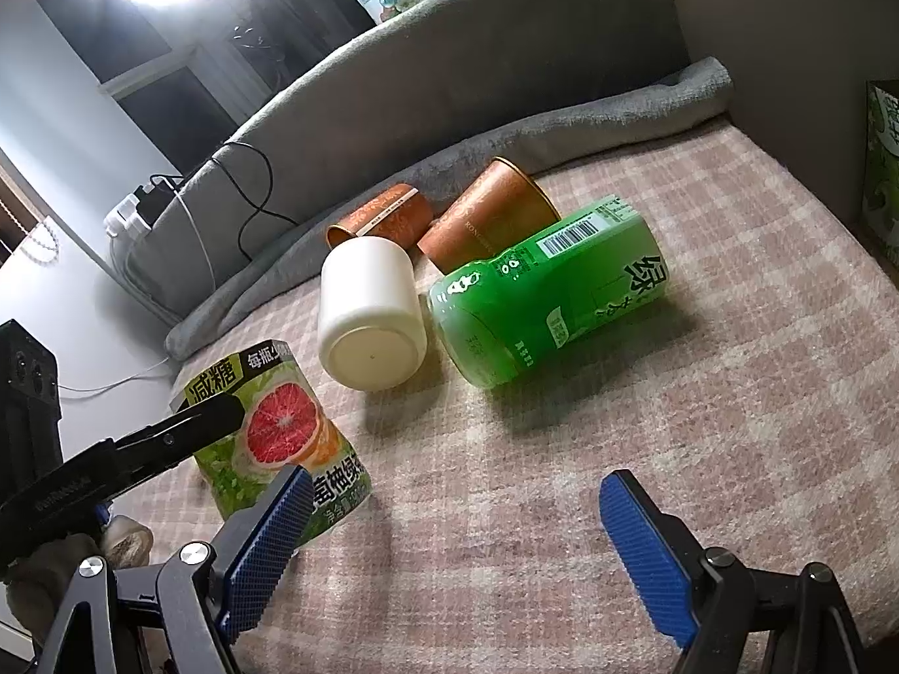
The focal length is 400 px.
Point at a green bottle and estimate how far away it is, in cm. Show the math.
Position in the image: (503, 311)
Opposite edges: (521, 242), (575, 338)
Size in the image = √((575 - 521)² + (338 - 242)²) = 110 px
Real size ≈ 5.4 cm
Distance from the camera = focal length × real size / size in the image = 400 × 5.4 / 110 = 19.6 cm
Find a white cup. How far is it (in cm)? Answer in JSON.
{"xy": [372, 343], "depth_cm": 23.2}
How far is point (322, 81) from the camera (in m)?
0.31
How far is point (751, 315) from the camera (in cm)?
16.4
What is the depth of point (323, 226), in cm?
40.6
